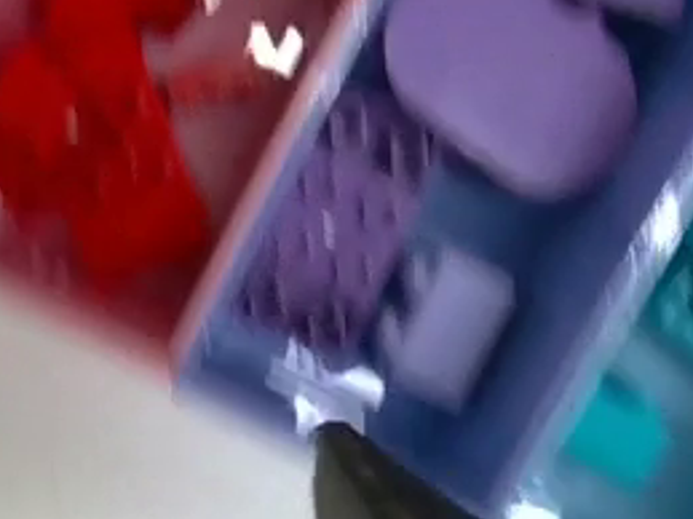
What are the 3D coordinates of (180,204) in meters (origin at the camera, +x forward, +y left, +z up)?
(0.247, 0.039, 0.013)

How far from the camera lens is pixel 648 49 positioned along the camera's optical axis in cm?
27.0

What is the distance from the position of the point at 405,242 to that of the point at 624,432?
2.81 inches

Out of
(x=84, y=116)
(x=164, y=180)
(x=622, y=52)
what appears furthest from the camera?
(x=622, y=52)

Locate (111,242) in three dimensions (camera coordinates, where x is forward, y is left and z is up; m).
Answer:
(0.248, 0.056, 0.004)

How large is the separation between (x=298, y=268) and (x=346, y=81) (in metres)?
0.05

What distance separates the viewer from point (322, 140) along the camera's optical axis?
26.8 cm

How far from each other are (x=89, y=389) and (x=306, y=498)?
0.223ft

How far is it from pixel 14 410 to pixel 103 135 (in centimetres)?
10.2

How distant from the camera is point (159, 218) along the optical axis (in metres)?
0.25

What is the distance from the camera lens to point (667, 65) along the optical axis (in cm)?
26.3

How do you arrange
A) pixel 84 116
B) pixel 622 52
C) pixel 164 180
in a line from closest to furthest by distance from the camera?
pixel 84 116 < pixel 164 180 < pixel 622 52

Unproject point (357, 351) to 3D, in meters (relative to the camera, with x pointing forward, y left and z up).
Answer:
(0.275, -0.002, -0.024)

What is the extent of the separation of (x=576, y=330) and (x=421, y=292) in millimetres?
41

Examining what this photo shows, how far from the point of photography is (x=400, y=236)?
27.1cm

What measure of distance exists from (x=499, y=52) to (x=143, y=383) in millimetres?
126

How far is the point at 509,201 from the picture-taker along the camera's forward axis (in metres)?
0.29

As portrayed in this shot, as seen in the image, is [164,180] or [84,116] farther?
[164,180]

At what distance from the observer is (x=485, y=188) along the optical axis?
28.9 centimetres

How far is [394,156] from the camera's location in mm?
268

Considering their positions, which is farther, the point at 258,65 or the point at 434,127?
the point at 258,65

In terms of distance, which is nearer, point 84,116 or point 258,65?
point 84,116

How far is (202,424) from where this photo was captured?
29.1 centimetres
